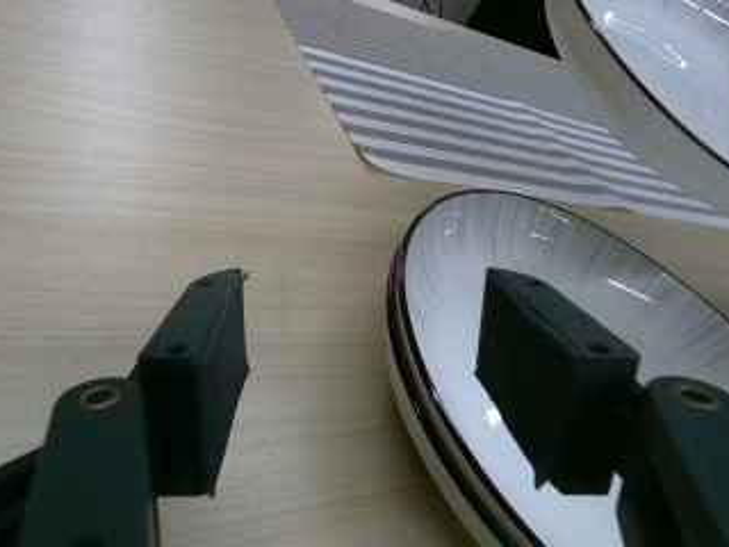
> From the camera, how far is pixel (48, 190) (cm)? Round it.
Approximately 17 cm.
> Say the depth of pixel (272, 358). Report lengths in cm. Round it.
Around 16 cm.
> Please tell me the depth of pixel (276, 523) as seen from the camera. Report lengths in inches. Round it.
5 in.
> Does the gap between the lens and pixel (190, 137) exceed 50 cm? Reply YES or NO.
NO.
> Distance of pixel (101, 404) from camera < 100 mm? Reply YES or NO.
YES.
